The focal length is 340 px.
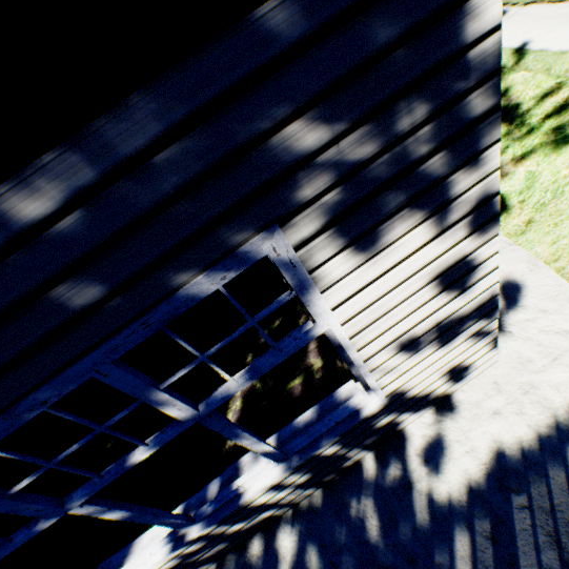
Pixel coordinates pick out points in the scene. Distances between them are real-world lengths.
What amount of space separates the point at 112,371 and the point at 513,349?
3582mm

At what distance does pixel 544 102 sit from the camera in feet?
13.4

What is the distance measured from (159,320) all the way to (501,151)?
15.8ft

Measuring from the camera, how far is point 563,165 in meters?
3.72

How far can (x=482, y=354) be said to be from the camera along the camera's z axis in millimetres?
3079

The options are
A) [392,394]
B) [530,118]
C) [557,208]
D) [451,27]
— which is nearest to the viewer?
[451,27]

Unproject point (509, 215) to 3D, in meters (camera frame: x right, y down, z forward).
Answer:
(2.85, -0.88, 4.14)

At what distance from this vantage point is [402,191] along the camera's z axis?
157cm

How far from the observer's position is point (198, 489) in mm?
3935

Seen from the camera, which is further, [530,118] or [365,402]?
[530,118]

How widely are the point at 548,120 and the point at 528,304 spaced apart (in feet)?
7.67

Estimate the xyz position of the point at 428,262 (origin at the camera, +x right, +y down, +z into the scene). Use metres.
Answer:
(0.86, -0.13, 1.96)

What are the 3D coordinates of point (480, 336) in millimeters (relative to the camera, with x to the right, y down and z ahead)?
(1681, 441, 2823)

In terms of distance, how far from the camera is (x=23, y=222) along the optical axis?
1066mm

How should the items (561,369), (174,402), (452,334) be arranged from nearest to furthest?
1. (174,402)
2. (452,334)
3. (561,369)

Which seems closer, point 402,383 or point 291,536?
point 402,383

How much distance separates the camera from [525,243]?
3.91 m

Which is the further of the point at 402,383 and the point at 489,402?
the point at 489,402

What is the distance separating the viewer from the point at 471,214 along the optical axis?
1.86m

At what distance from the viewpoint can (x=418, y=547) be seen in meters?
2.77

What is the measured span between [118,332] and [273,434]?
2994 mm

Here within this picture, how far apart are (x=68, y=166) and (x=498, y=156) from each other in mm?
1883

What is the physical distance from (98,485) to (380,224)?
6.91 ft
